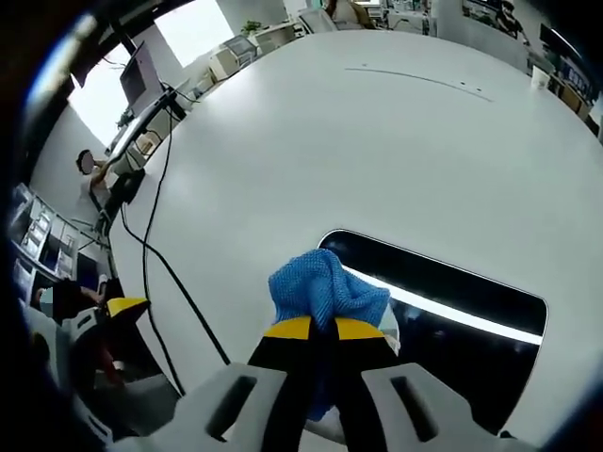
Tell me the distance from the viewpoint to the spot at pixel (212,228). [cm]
~20.2 centimetres.

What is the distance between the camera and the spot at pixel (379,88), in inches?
~9.7 inches.

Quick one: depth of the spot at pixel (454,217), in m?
~0.138 metres.

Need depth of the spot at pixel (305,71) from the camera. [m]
~0.344 metres.

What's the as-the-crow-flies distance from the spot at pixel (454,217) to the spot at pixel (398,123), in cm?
~13.6 centimetres.

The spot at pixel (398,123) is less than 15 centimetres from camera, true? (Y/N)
N.

